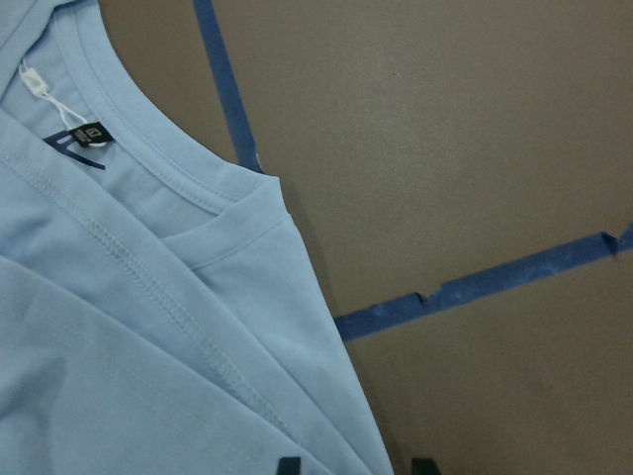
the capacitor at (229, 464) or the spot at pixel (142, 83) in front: Not in view.
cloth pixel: (149, 347)
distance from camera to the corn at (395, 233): Can't see any corn.
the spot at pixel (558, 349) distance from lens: 0.167 m.
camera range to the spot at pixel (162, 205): 0.203 m.
